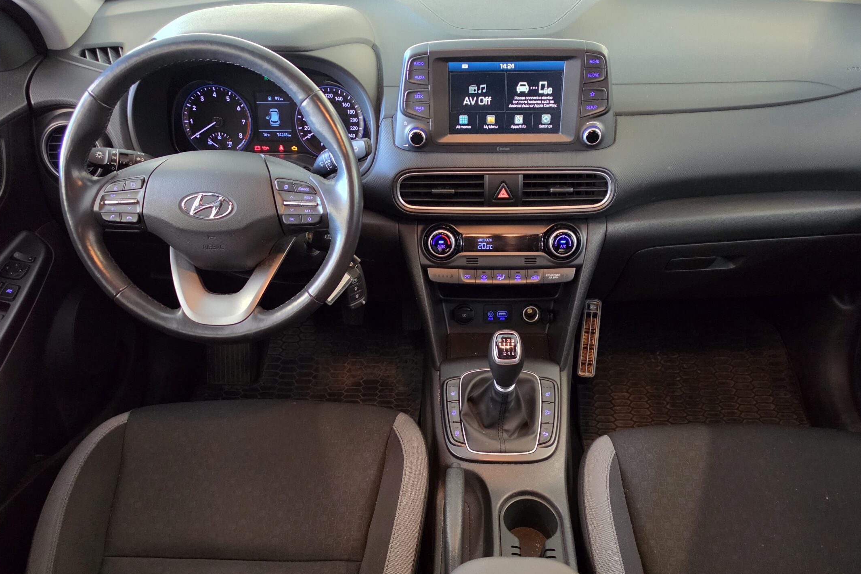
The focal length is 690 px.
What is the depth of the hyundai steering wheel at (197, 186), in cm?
86.2
